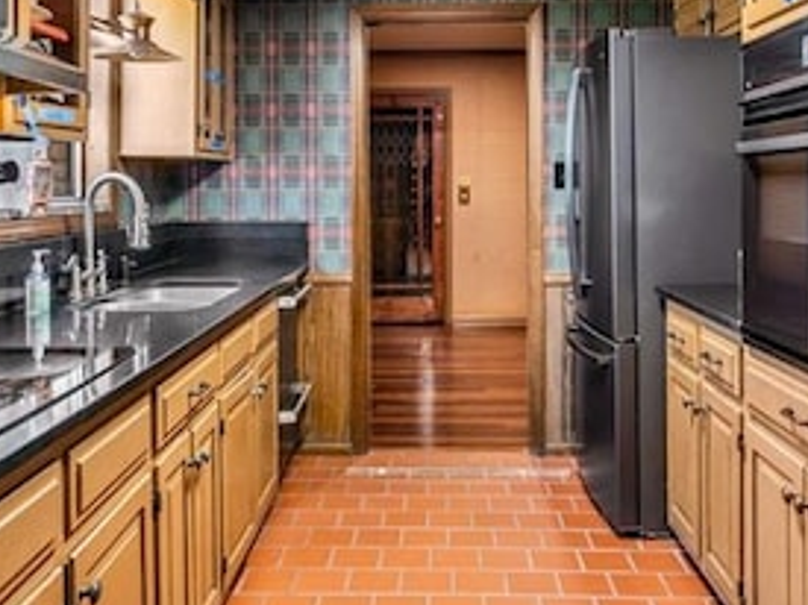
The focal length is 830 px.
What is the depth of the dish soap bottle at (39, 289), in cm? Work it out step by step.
Endpoints: (37, 249), (38, 320)
Real size ≈ 20.0 cm
Size in the image = sqrt((38 - 37)^2 + (320 - 249)^2) = 71 px
Depth = focal length * real size / size in the image = 830 * 20.0 / 71 = 233.8 cm
